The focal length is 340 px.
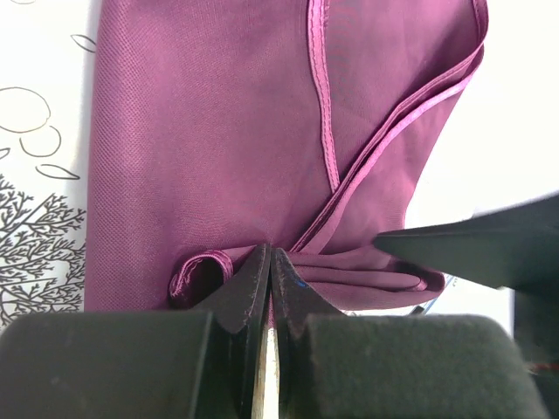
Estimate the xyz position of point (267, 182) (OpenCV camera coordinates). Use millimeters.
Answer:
(-2, -12, 139)

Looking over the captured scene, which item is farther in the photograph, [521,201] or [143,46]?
[521,201]

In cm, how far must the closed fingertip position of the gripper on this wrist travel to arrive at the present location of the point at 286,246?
1.4

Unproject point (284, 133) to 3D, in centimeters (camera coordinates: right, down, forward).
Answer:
(0.5, -3.1, 13.6)

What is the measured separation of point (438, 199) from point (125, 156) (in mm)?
311

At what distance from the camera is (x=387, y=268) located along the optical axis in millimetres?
208

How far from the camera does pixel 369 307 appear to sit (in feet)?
0.62

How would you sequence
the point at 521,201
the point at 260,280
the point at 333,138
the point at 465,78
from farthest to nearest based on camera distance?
the point at 521,201 > the point at 465,78 > the point at 333,138 > the point at 260,280

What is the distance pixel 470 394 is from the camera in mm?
29

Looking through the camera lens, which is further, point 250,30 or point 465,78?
point 465,78

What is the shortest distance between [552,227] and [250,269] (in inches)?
4.58

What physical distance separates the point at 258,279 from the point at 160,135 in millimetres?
50

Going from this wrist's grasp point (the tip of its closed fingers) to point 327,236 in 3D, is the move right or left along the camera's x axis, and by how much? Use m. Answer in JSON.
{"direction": "right", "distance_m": 0.029}

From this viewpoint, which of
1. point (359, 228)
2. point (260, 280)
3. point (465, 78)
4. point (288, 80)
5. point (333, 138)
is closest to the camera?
point (260, 280)

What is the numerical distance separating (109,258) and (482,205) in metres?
0.50

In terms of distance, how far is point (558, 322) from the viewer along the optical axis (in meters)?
0.15

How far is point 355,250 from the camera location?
0.641 feet

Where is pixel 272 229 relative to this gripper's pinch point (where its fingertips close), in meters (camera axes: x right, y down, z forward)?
(0.001, -0.011, 0.001)

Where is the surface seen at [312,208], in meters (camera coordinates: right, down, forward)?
(0.019, -0.002, 0.168)

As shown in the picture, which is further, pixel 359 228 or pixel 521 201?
pixel 521 201

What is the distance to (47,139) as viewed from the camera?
0.08 meters

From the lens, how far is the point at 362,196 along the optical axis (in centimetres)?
20.2

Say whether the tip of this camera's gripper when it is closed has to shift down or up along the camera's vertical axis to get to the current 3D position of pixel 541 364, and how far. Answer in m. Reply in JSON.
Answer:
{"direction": "down", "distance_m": 0.049}

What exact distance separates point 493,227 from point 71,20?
0.16 metres

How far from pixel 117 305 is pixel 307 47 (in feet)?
0.36

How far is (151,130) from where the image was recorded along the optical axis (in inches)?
3.62

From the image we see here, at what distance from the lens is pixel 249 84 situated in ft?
0.38
